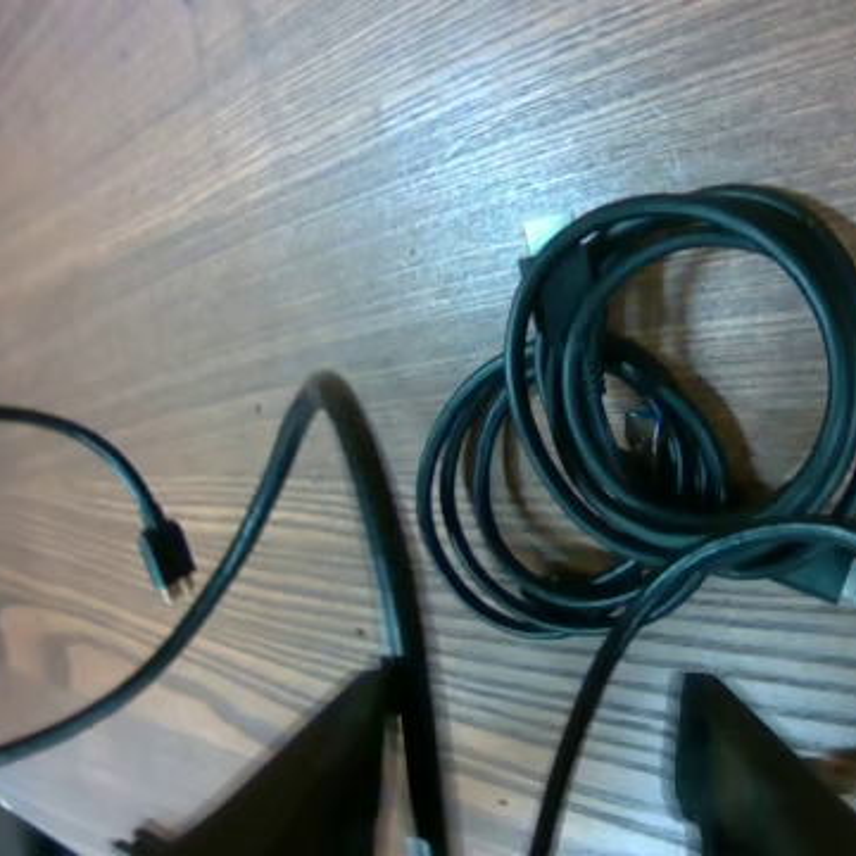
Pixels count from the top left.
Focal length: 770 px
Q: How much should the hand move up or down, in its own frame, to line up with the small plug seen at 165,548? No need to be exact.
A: 8 centimetres down
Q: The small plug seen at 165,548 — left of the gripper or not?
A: yep
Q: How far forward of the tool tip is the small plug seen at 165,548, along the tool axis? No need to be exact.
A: 15 centimetres
